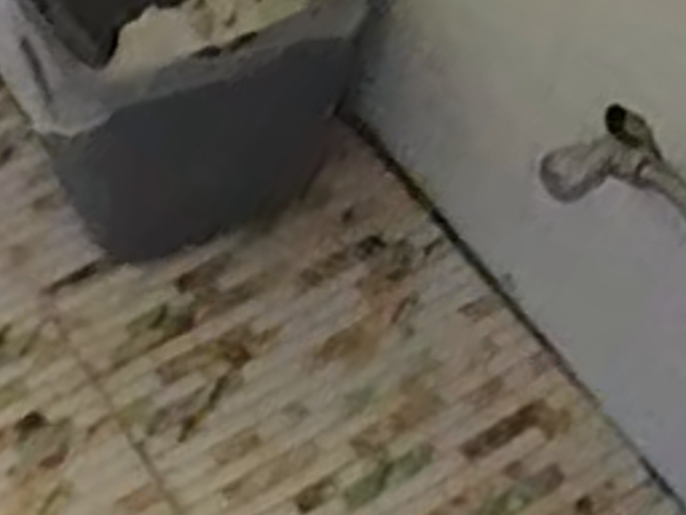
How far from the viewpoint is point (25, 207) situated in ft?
3.962

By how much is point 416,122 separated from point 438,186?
2.35 inches

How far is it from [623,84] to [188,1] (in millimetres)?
323

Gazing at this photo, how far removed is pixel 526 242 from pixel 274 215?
0.216m

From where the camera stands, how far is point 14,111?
4.112 ft

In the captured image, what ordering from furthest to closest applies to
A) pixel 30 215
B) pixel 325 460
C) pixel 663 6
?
pixel 30 215 → pixel 325 460 → pixel 663 6

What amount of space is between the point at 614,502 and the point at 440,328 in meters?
0.183

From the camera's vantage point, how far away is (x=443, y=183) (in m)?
1.193

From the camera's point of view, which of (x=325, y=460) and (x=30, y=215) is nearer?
(x=325, y=460)

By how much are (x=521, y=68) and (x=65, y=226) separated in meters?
0.386

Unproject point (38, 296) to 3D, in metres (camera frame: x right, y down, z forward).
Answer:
(-0.229, 0.029, 1.148)

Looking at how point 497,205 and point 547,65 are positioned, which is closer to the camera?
point 547,65

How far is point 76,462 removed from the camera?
3.582ft

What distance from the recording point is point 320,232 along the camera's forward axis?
123.7cm

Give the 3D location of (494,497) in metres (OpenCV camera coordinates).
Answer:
(0.107, 0.169, 1.090)

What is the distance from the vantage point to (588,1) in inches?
39.58

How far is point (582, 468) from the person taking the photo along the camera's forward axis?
1088 millimetres

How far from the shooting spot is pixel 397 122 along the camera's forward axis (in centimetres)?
119.2

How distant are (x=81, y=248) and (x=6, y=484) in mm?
193

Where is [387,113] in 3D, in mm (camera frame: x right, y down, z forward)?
(35, -112, 1195)

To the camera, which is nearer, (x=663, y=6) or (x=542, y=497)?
(x=663, y=6)

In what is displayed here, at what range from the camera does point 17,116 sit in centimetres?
125.2

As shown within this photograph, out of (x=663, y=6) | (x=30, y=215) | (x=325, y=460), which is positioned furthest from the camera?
(x=30, y=215)
